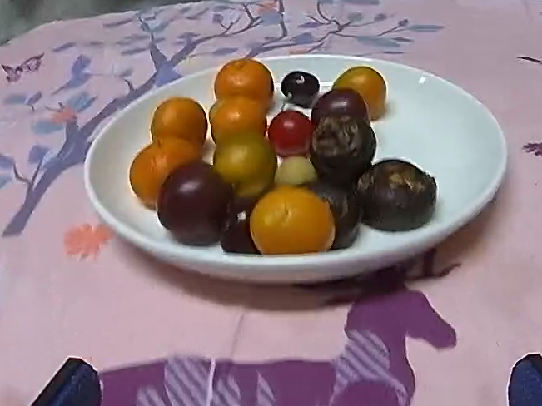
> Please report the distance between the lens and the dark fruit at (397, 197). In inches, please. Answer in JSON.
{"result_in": 10.1}
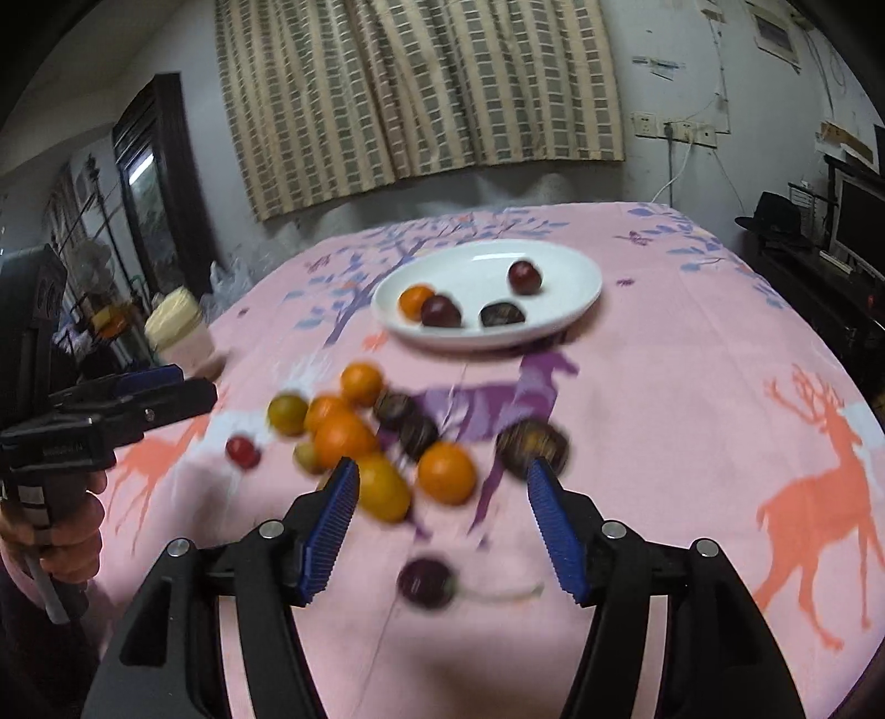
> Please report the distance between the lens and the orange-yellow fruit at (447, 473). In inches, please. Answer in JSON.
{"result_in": 7.2}
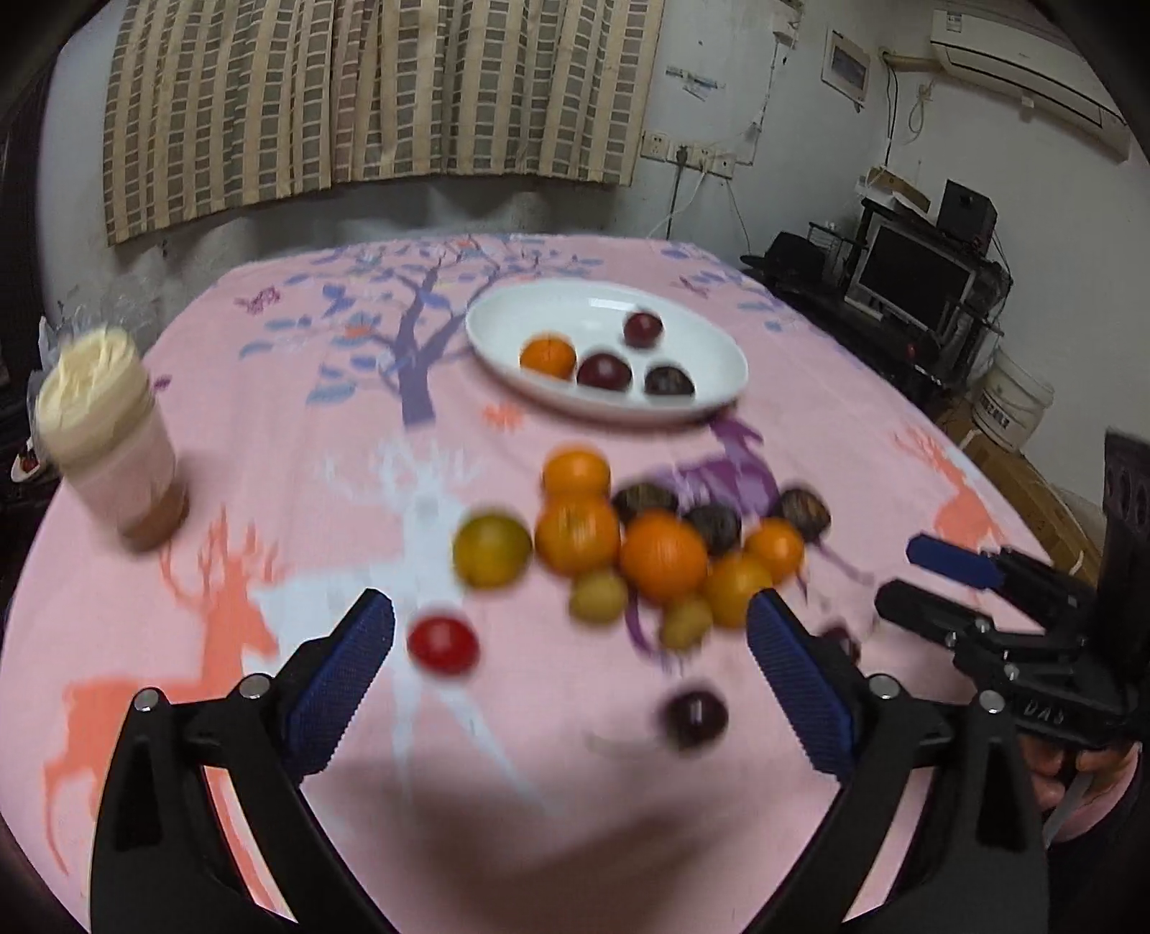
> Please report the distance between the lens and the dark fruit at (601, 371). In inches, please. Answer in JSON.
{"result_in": 12.2}
